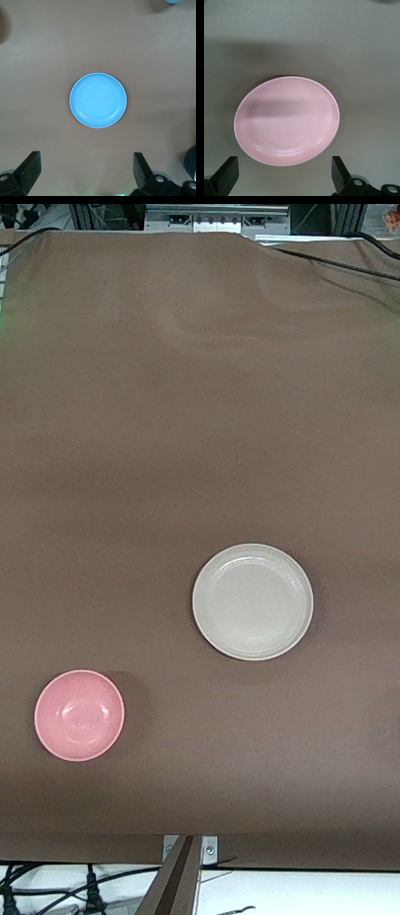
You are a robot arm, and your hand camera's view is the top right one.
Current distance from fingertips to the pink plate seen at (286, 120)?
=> roughly 15.7 centimetres
